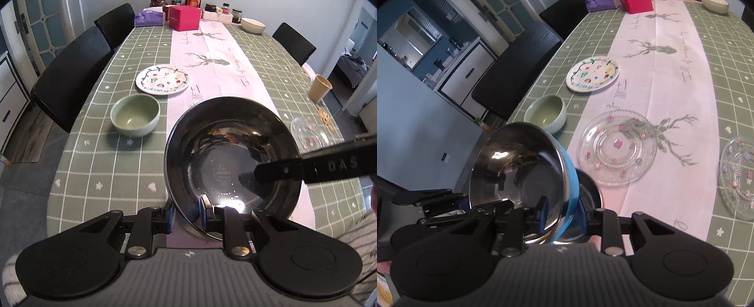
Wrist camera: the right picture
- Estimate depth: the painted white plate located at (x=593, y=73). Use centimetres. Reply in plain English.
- It's about 42 cm away.
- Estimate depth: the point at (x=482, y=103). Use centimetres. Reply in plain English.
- It's about 44 cm away.
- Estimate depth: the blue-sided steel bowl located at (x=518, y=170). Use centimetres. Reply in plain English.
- It's about 20 cm away.
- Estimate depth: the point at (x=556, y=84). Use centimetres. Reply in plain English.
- It's about 47 cm away.
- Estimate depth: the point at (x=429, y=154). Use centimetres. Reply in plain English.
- It's about 131 cm away.
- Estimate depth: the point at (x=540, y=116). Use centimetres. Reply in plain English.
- It's about 41 cm away.
